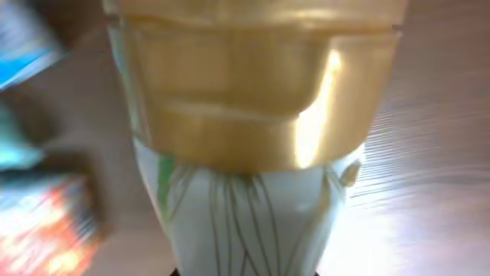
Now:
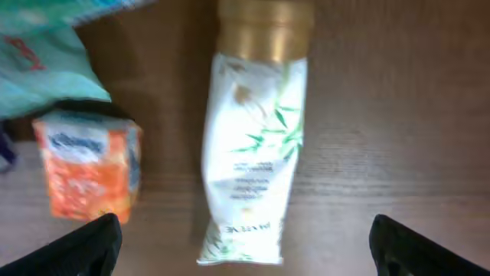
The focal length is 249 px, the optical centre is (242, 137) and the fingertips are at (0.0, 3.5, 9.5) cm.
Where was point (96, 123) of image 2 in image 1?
[36, 183]
